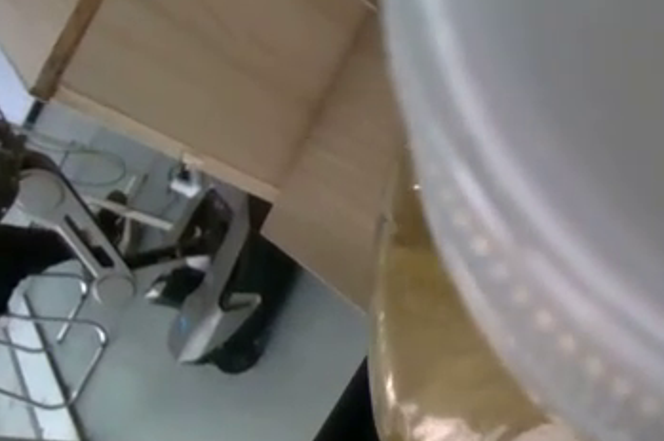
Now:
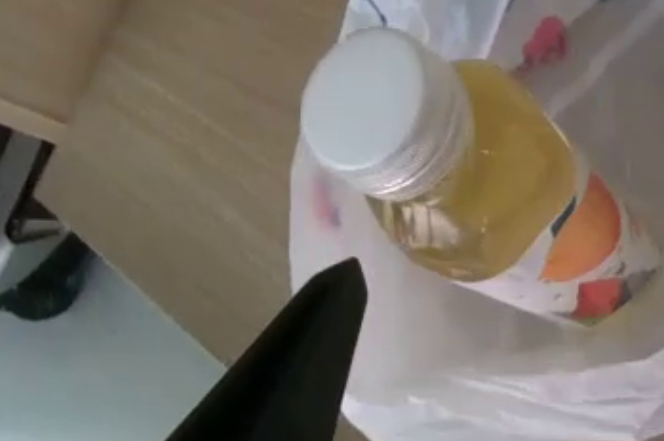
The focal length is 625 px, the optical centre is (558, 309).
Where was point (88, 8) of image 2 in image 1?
[299, 120]
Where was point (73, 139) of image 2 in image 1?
[283, 201]
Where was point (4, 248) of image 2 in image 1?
[217, 315]
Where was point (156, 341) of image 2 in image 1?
[317, 387]
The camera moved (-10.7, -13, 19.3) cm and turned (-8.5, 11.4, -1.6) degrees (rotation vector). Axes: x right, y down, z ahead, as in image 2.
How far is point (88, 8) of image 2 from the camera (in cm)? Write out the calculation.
Match in image 1: (299, 120)
Lens distortion: too large to triangulate
Depth by eye ≈ 48.3 cm
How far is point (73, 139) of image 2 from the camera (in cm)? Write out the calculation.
Match in image 1: (283, 201)
Lens distortion: too large to triangulate
Depth by eye ≈ 48.4 cm
